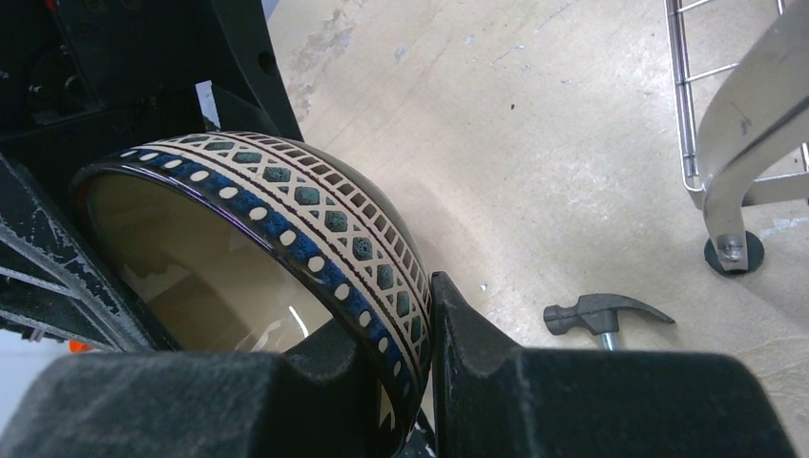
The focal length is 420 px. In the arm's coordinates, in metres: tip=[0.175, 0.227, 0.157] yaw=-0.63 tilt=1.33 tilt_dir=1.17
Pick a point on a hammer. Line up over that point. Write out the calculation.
Hammer: pixel (591, 315)
Spot straight below the gripper: (558, 318)
Offset right in the picture ≈ 0.019 m
Offset up in the picture ≈ 0.000 m
Picture right, in the arm's axes = (cos(yaw), sin(yaw)) = (cos(-0.63), sin(-0.63)) = (0.808, -0.589)
Picture up, in the arm's axes = (-sin(yaw), cos(yaw)) = (0.589, 0.808)
Move = offset right · picture right + offset up · picture up = 0.019 · (0.808, -0.589) + 0.000 · (0.589, 0.808) = (0.015, -0.011) m
Target = tip + move = (0.175, 0.227) + (0.015, -0.011) = (0.190, 0.216) m
Distance to move = √(0.015² + (-0.011)²) = 0.019 m
Lined up to begin with (within 0.02 m)? 0.019 < 0.02, so yes
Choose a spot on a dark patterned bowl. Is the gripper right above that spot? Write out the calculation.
Dark patterned bowl: pixel (231, 293)
Spot straight below the gripper: (558, 318)
Offset right in the picture ≈ -0.060 m
Offset up in the picture ≈ -0.003 m
Picture right, in the arm's axes = (cos(yaw), sin(yaw)) = (cos(-0.63), sin(-0.63)) = (0.808, -0.589)
Picture up, in the arm's axes = (-sin(yaw), cos(yaw)) = (0.589, 0.808)
Move = offset right · picture right + offset up · picture up = -0.060 · (0.808, -0.589) + (-0.003) · (0.589, 0.808) = (-0.050, 0.033) m
Target = tip + move = (0.175, 0.227) + (-0.050, 0.033) = (0.125, 0.260) m
Distance to move = √((-0.050)² + 0.033²) = 0.060 m
Lined up (within 0.02 m)? 0.060 ≥ 0.02, so no
